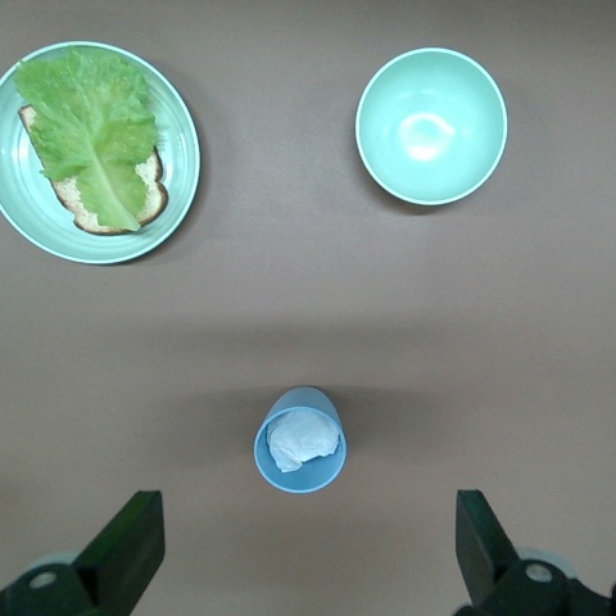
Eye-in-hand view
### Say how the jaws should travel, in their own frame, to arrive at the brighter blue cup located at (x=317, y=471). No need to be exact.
1 in left / 4 in down / 11 in forward

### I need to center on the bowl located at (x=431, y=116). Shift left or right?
Right

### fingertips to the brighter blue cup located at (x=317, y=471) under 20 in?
Yes

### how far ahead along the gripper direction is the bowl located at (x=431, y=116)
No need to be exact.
Approximately 13 in

